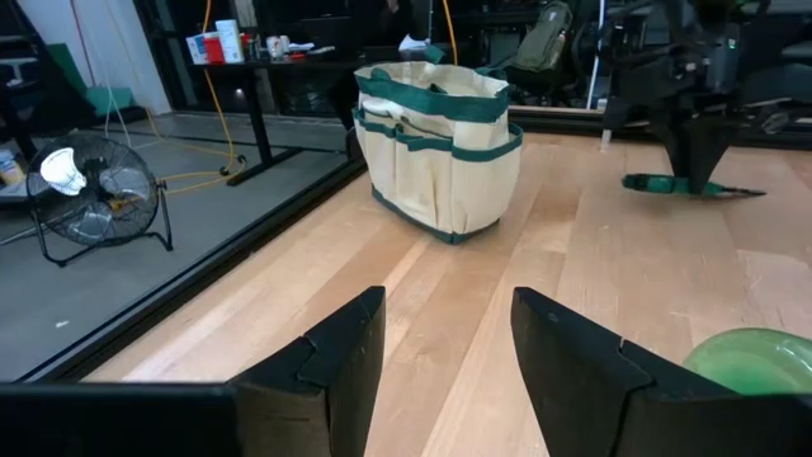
If the end effector travels 400 mm straight along where it's pointed, does it stop short of the bag at pixel (440,144)? Answer: No.
